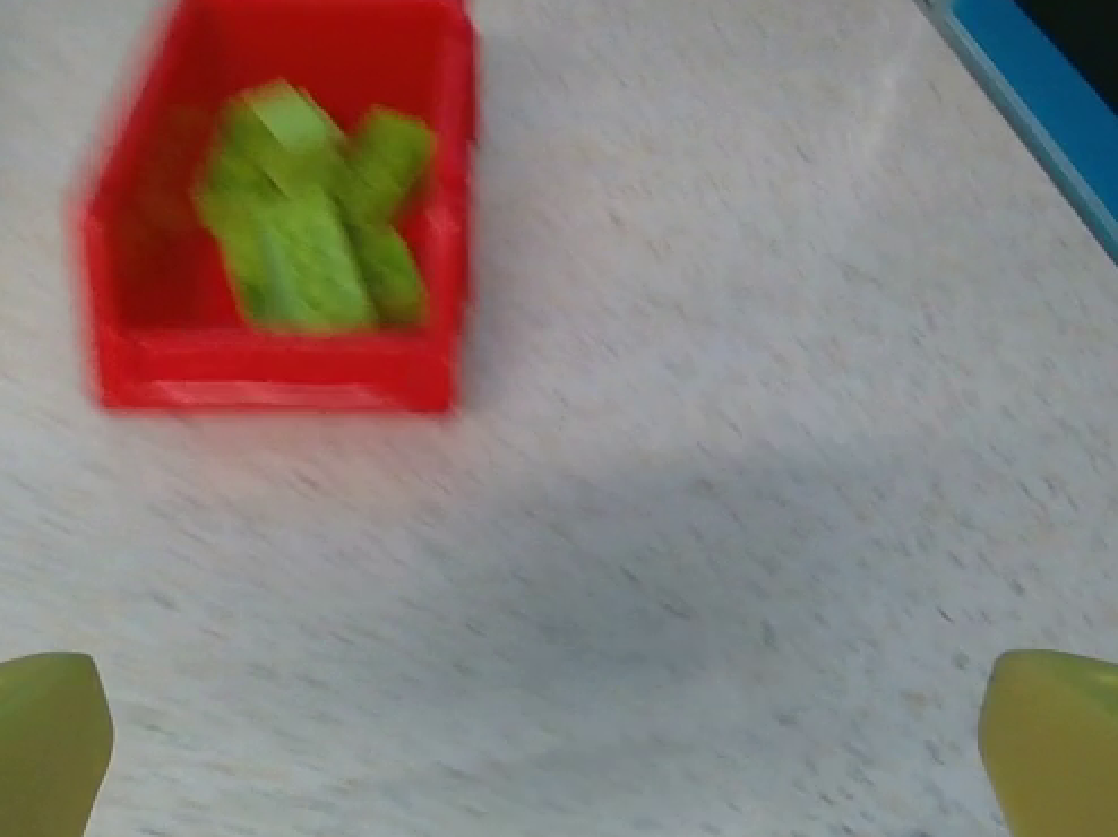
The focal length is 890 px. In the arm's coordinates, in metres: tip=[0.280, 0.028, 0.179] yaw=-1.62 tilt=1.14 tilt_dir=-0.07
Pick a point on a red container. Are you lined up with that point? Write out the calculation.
Red container: pixel (170, 342)
Going straight down, the gripper lands: below the image
Gap right in the image ≈ -0.113 m
Gap up in the image ≈ 0.153 m
Image right, in the arm's axes = (cos(yaw), sin(yaw)) = (cos(-1.62), sin(-1.62)) = (-0.049, -0.999)
Image up, in the arm's axes = (-sin(yaw), cos(yaw)) = (0.999, -0.049)
Move = gap right * image right + gap up * image up = -0.113 * (-0.049, -0.999) + 0.153 * (0.999, -0.049) = (0.158, 0.105) m
New position = tip + move = (0.280, 0.028) + (0.158, 0.105) = (0.438, 0.133) m
Length of the move = sqrt(0.158^2 + 0.105^2) = 0.190 m
Lined up (within 0.02 m)? 0.190 >= 0.02, so no
